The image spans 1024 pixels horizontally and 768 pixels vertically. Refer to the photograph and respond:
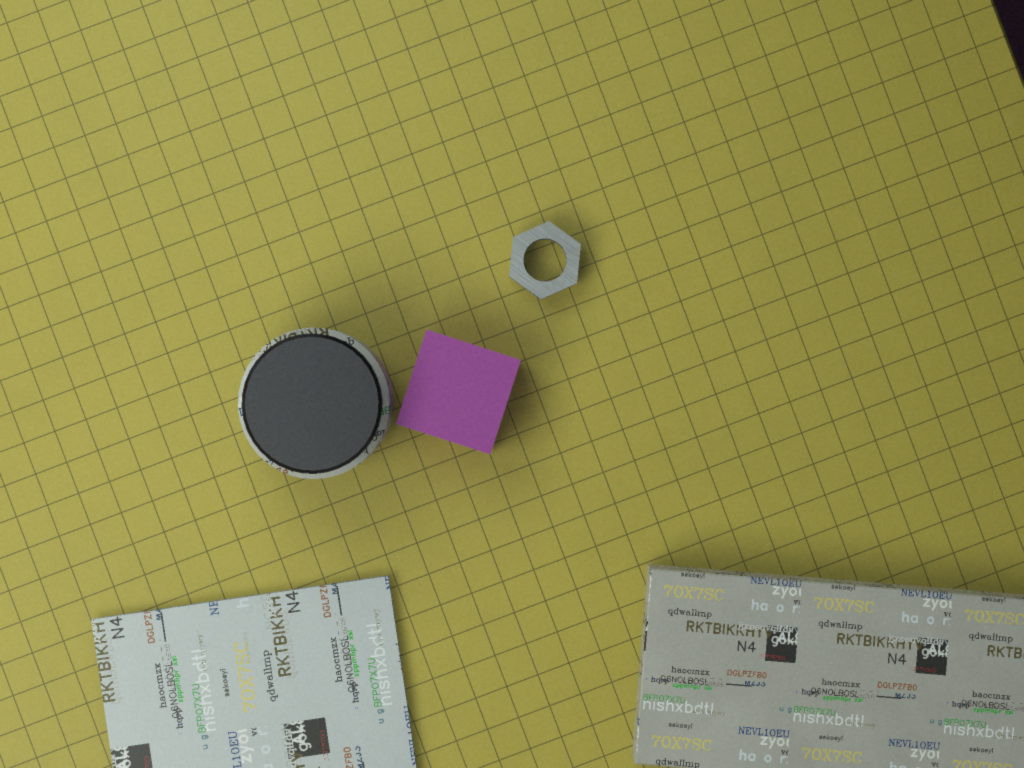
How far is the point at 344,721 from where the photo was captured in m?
2.02

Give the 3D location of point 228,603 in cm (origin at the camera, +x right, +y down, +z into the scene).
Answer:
(-16.1, 12.5, 201.7)

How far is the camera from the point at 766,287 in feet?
6.65

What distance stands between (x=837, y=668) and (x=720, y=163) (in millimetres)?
295

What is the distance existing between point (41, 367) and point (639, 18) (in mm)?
395

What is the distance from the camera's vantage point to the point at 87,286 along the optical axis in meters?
2.03

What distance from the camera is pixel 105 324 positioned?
202.6cm

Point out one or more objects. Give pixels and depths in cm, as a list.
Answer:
- block [458, 391]: 197.1 cm
- nut [556, 237]: 200.5 cm

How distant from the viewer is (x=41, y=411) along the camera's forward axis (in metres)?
2.03

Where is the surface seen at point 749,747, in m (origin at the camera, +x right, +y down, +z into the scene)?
(0.132, 0.202, 1.980)

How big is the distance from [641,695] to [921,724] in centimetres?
15.7

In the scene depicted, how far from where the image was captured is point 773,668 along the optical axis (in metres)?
1.98

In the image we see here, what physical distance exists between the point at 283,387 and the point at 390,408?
7.2 cm

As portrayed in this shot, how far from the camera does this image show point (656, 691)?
6.495ft

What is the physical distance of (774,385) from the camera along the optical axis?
2026 mm
